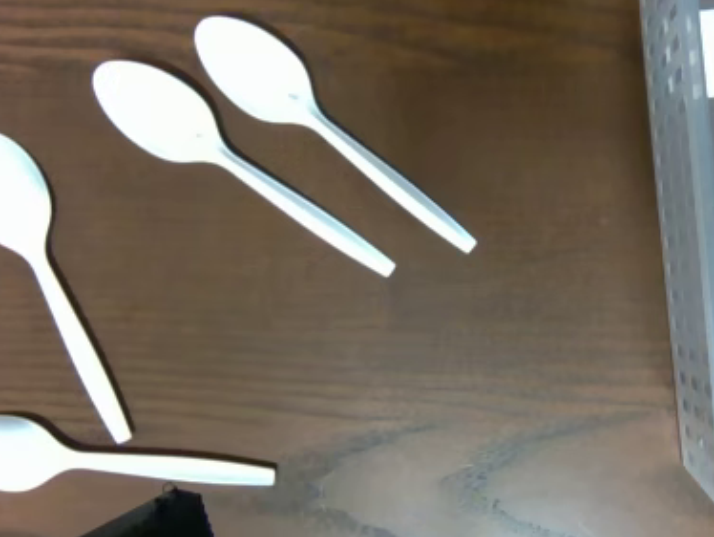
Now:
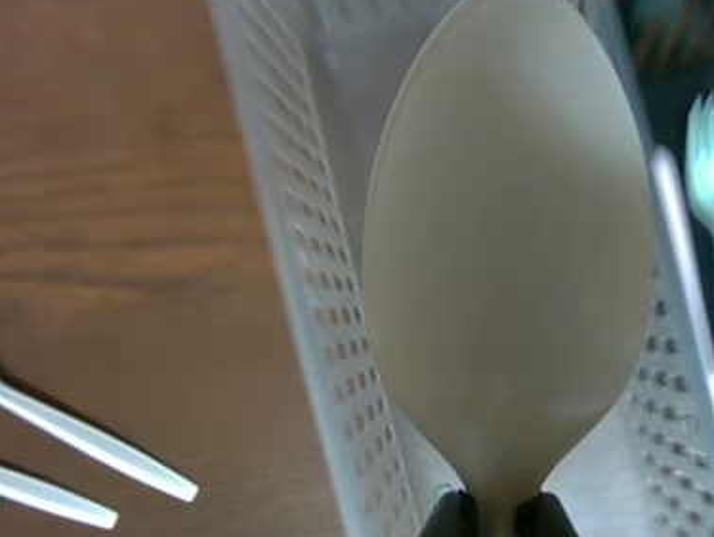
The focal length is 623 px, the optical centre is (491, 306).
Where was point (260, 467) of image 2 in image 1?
[534, 233]
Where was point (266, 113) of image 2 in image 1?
out of view
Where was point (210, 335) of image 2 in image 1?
[509, 109]
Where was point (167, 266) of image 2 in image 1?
[480, 42]
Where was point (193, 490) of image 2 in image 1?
[473, 243]
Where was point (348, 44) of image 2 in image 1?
out of view
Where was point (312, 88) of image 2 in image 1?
out of view
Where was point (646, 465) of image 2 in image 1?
out of view
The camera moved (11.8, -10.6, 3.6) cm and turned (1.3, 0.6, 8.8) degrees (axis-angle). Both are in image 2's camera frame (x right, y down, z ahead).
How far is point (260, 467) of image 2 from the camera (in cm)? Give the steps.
Match in image 1: (534, 233)
Lens distortion: small
Corrected for the turn = (534, 233) rotated by (-1.3, -0.6, -8.8) degrees = (517, 242)
Disparity in x = 517 - 260 = 257 px
Pixels from centre = 517 - 491 = 26 px
Depth = (focal length × move right - pixels from centre × move ahead) / disparity = (623 × 11.8 - 26 × 3.6) / 257 = (7351.4 - 93.6) / 257 = 7257.8 / 257 = 28.2 cm
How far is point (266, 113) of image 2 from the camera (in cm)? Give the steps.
Match in image 1: out of view, so can't triangulate
Estimated depth ≈ 20.1 cm
